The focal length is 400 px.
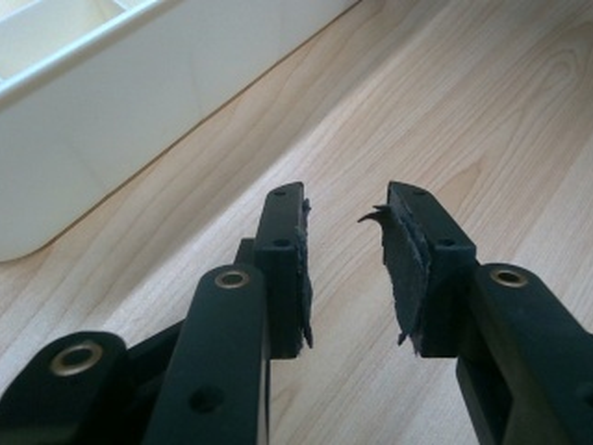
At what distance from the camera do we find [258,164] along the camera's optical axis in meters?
0.199

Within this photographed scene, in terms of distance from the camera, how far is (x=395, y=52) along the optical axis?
23.7 cm

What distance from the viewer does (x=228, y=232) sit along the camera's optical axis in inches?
7.20

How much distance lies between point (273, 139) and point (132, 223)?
3.07 inches

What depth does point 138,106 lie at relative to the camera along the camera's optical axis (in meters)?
0.161

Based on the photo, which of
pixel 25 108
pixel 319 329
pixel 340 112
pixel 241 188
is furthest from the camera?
pixel 340 112

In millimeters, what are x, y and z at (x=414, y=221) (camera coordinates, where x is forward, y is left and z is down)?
(90, -27, 0)

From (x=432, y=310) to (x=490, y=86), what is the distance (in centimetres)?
19.5

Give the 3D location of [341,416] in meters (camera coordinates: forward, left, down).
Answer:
(0.151, -0.017, 0.074)

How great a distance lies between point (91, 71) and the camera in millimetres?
132

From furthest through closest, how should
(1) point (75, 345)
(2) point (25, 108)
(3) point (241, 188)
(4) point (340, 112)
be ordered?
(4) point (340, 112)
(3) point (241, 188)
(2) point (25, 108)
(1) point (75, 345)

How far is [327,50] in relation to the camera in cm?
23.6

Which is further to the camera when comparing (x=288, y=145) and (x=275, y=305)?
(x=288, y=145)

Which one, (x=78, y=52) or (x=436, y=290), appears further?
(x=78, y=52)

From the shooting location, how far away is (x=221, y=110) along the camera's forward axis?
0.212 m

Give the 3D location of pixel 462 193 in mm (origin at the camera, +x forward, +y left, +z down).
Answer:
(196, -83, -14)

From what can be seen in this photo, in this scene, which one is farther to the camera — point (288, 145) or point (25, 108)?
point (288, 145)

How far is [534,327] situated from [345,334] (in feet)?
0.359

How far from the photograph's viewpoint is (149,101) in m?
0.163

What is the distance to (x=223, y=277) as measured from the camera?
0.250ft

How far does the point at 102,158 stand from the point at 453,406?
0.559 feet

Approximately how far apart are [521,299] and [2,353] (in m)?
0.179

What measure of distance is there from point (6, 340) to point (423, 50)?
25.3 cm
